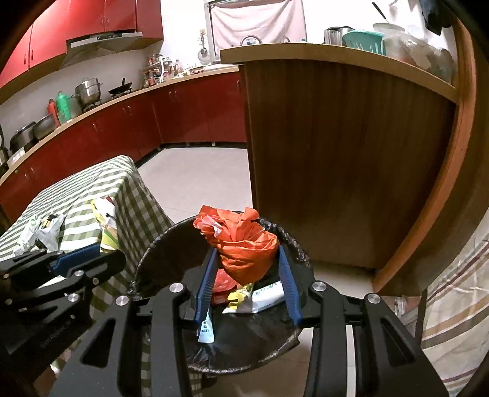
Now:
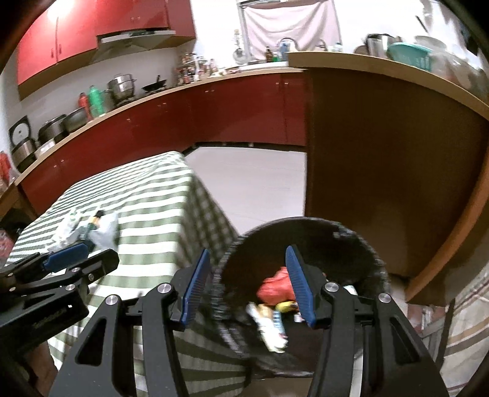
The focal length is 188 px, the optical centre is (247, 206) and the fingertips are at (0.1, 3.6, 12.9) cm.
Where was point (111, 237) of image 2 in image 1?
[53, 236]
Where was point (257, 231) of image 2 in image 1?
[178, 226]
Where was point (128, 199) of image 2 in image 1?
[74, 203]
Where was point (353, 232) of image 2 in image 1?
[275, 225]
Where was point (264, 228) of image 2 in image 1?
[184, 223]
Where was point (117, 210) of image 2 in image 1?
[65, 214]
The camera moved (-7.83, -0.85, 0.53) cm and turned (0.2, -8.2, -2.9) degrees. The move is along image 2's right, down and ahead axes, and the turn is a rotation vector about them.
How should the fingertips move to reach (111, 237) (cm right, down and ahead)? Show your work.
Same point in image 1: (53, 236)
Lens distortion: too large to triangulate
Depth by eye ≈ 17.1 cm
Right of the camera ≈ -15.6 cm
Down from the camera ≈ 3.6 cm
From the fingertips = (right, down, depth) - fingertips = (-15.6, 3.6, 17.1) - (0.1, 3.6, 12.9) = (-15.7, 0.0, 4.2) cm
If I closed now, would that point be between the fingertips? no
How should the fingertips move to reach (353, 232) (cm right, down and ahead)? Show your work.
Same point in image 1: (275, 225)
Lens distortion: too large to triangulate
Depth by eye ≈ 23.0 cm
Right of the camera ≈ 14.7 cm
Down from the camera ≈ 3.6 cm
From the fingertips = (right, down, depth) - fingertips = (14.7, 3.6, 23.0) - (0.1, 3.6, 12.9) = (14.6, 0.0, 10.1) cm
If I closed now, would that point be between the fingertips? no
